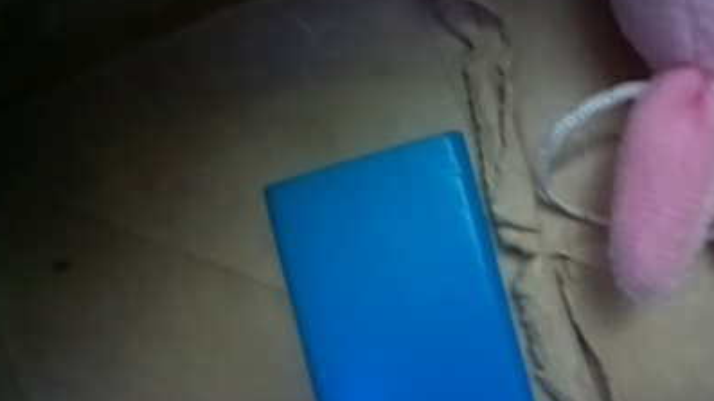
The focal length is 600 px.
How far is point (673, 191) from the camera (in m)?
0.10
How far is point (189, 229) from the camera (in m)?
0.12
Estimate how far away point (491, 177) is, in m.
0.12
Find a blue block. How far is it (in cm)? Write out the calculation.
Pixel: (418, 391)
Edge pixels: (317, 400), (519, 347)
Apparent size = sqrt((519 - 317)^2 + (400 - 347)^2) = 209 px
True size: about 3.7 cm
Distance = focal length * true size / apparent size = 600 * 3.7 / 209 = 10.6 cm
